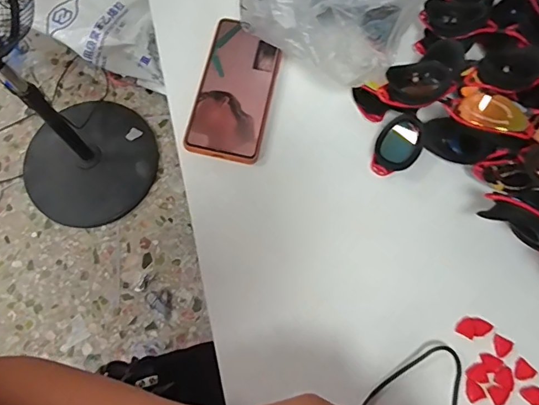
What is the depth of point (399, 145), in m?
0.43
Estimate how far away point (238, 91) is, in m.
0.47
